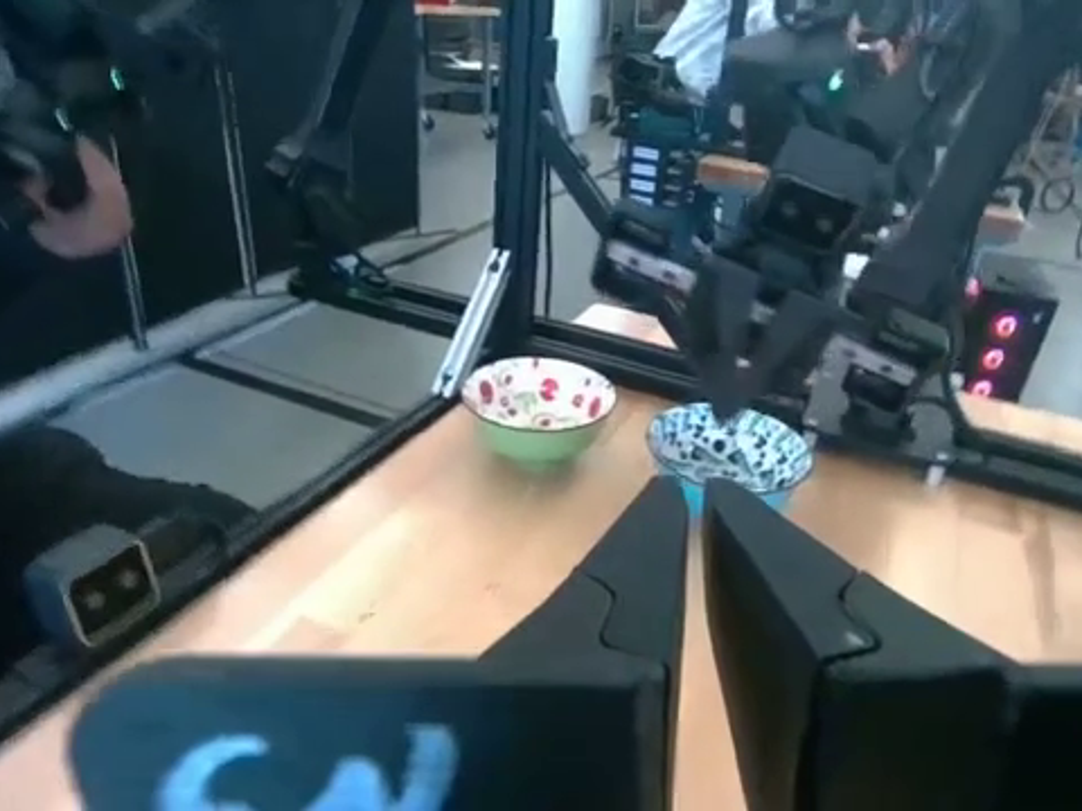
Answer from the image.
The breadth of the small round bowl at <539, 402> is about 123 mm.
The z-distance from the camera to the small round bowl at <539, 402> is 698 mm.
